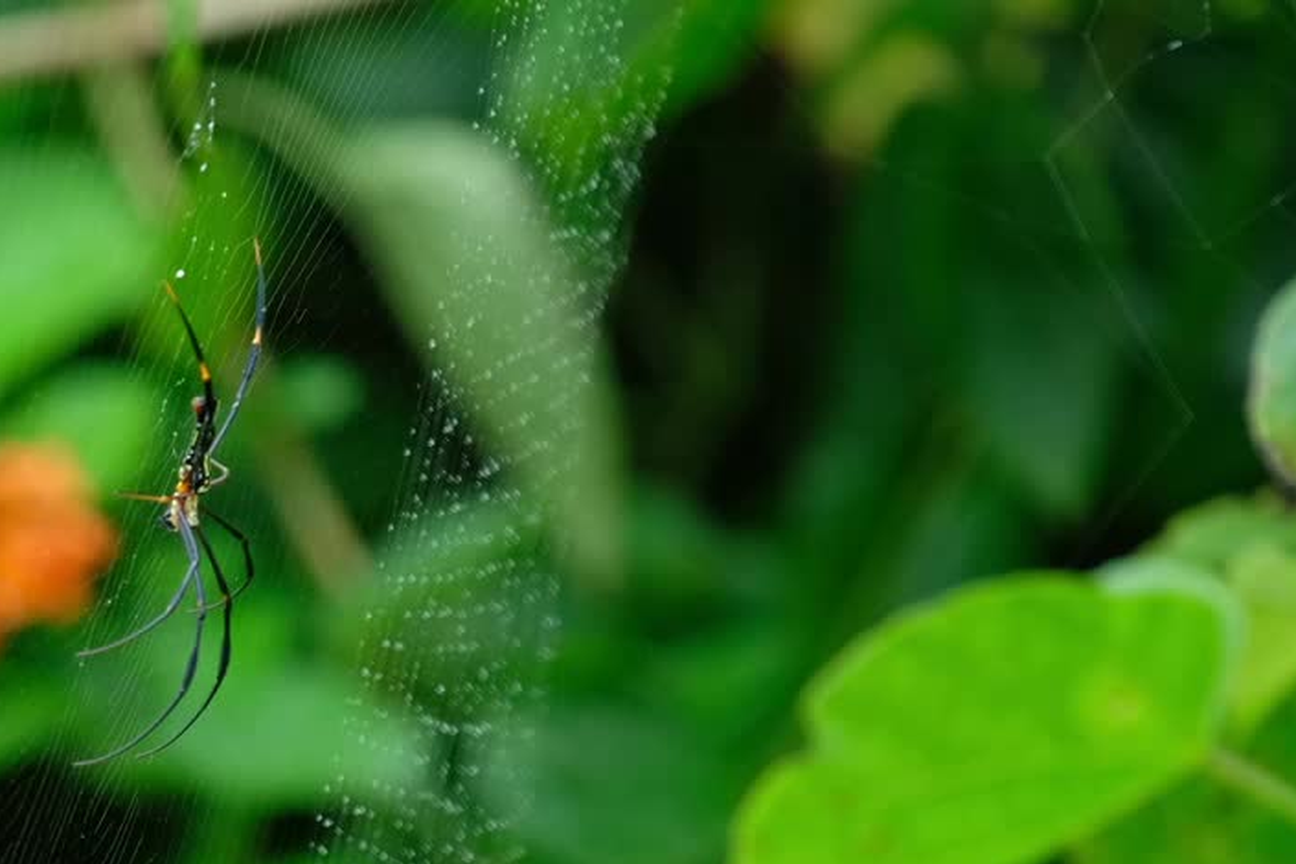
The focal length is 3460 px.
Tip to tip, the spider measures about 9 centimetres.
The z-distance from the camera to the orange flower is 73 centimetres.
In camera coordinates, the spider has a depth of 63 centimetres.
